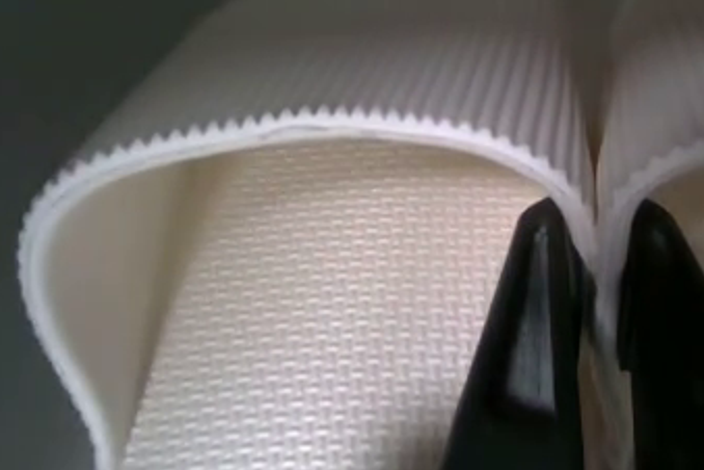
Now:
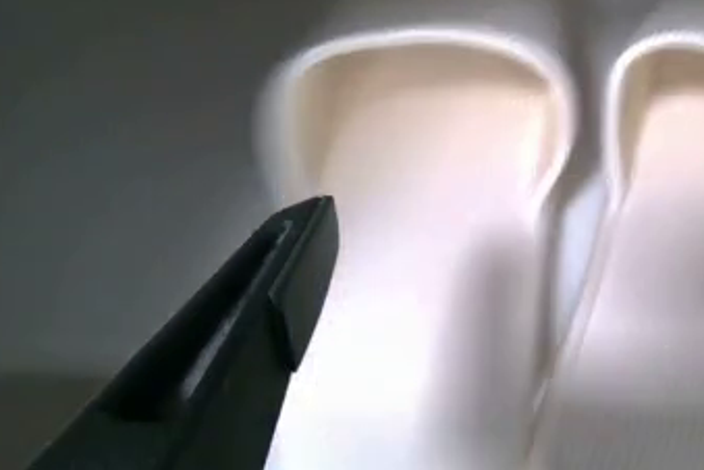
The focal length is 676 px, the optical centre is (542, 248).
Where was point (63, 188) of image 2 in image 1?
out of view
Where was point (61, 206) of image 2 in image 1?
out of view
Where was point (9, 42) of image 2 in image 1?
out of view
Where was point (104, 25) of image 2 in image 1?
out of view
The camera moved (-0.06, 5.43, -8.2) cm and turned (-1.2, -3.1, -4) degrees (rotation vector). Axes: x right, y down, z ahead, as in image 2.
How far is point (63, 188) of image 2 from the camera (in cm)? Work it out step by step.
Same point in image 1: out of view, so can't triangulate
Depth ≈ 23.4 cm
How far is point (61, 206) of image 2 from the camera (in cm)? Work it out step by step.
Same point in image 1: out of view, so can't triangulate
Depth ≈ 23.1 cm
